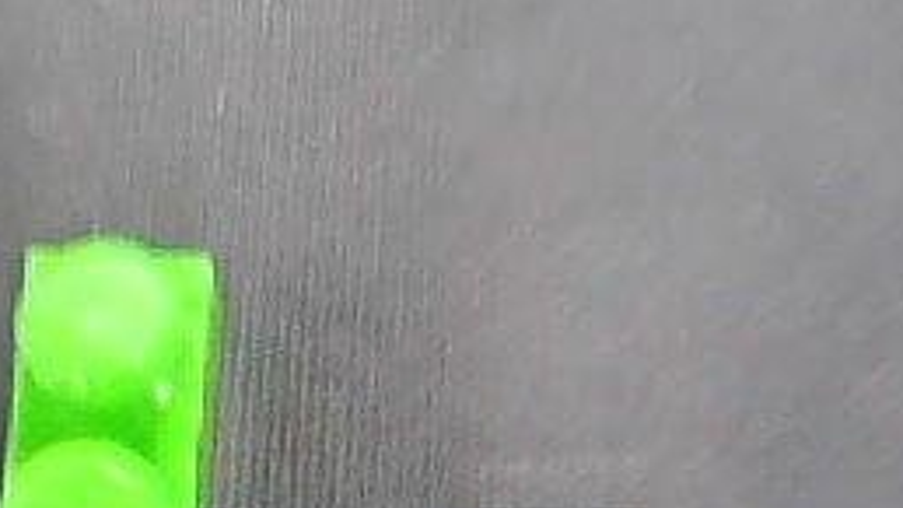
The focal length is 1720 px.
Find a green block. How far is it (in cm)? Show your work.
Pixel: (110, 443)
Edges: (7, 432), (208, 454)
Apparent span = √((208 − 7)² + (454 − 432)²) = 202 px
True span ≈ 3.3 cm
Distance = focal length × true span / apparent span = 1720 × 3.3 / 202 = 28.1 cm
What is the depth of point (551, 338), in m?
0.328
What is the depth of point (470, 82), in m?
0.344
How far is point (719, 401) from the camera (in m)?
0.325
